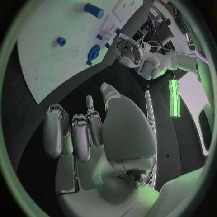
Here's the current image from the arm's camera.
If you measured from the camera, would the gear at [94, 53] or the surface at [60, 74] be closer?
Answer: The surface at [60, 74]
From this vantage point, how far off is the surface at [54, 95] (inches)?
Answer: About 7.3 inches
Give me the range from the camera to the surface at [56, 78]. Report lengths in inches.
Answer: About 5.5 inches
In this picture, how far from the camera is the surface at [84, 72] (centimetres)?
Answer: About 30.2 centimetres
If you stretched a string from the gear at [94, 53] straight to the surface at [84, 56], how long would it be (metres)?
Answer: About 0.043 metres
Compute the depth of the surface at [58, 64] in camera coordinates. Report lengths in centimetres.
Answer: About 11.2 centimetres
